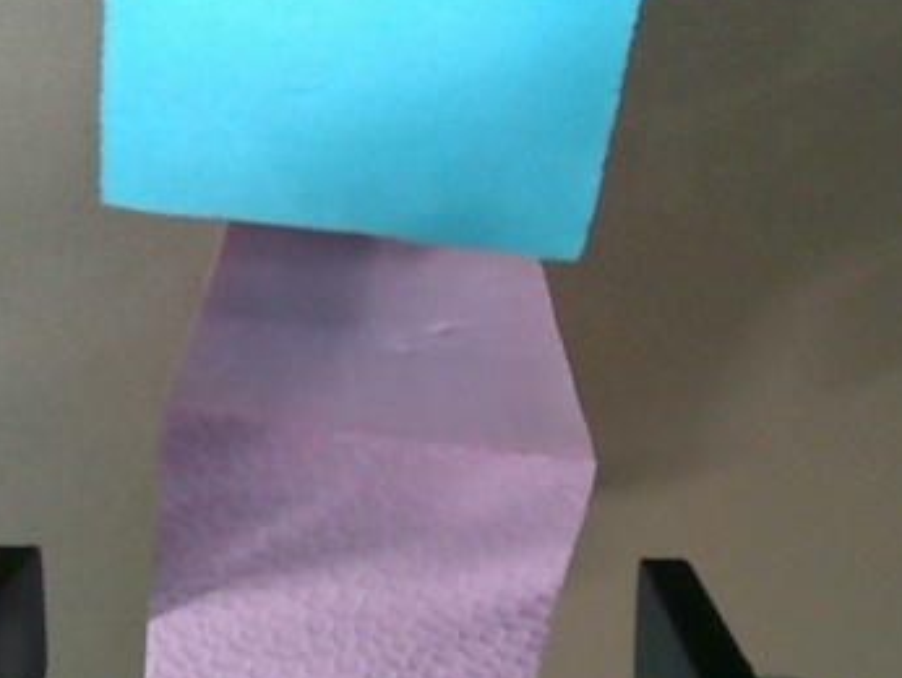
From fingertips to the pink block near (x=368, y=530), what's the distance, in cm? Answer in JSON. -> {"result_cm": 3.3}
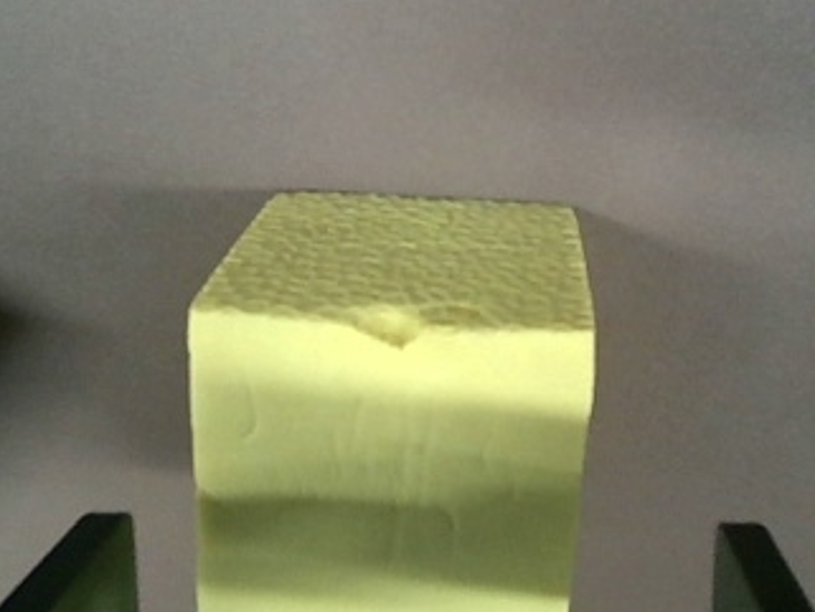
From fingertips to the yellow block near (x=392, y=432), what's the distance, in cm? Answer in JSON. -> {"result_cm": 3.5}
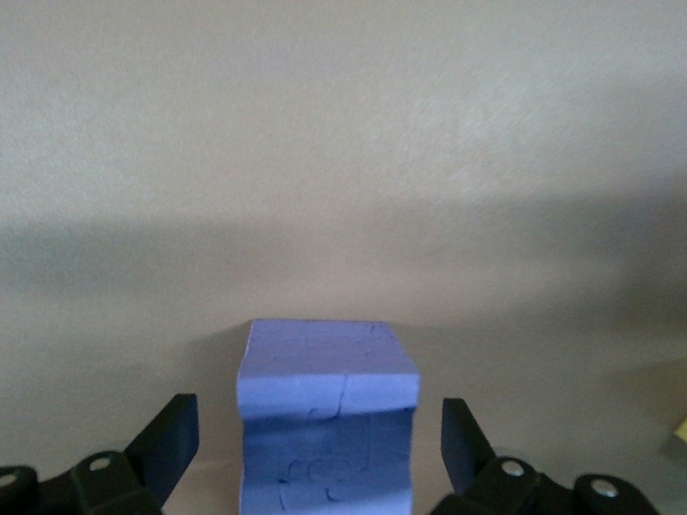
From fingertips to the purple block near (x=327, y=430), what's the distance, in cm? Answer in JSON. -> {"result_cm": 3.0}
